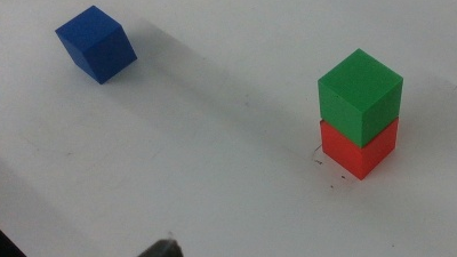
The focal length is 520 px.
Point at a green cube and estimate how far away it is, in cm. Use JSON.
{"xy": [360, 87], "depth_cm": 41.2}
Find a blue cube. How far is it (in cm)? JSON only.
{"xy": [93, 37], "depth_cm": 54.8}
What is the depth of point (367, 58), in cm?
42.8
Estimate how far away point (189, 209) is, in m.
0.476
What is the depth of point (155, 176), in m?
0.498
